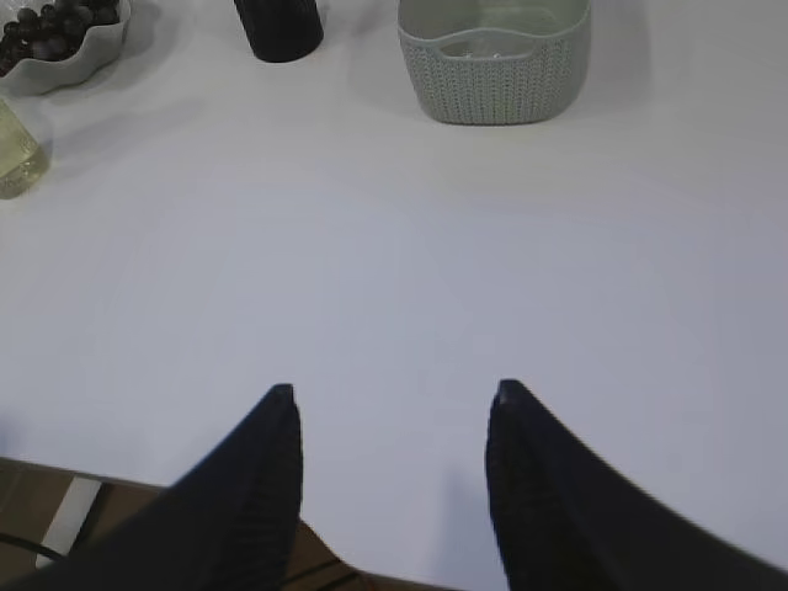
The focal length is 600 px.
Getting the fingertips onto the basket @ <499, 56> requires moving 9 cm right, 3 cm up and 38 cm forward.
